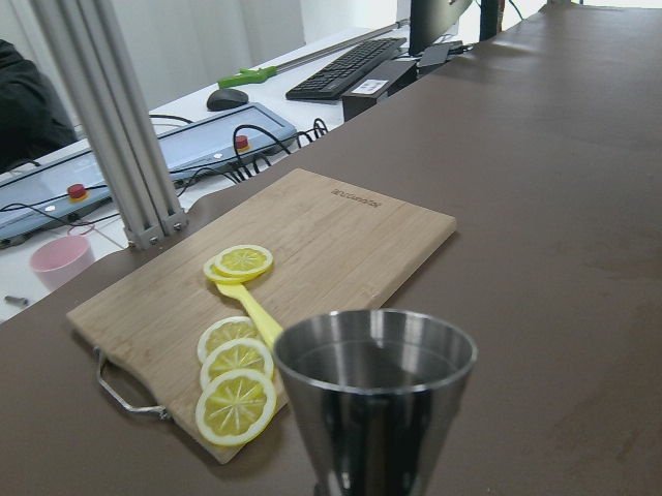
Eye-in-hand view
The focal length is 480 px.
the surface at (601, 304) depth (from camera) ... 41.6 centimetres
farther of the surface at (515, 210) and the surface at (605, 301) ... the surface at (515, 210)
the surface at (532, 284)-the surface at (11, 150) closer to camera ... the surface at (532, 284)
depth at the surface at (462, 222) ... 53.4 centimetres
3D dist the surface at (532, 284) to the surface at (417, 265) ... 10.7 centimetres
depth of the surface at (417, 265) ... 47.5 centimetres
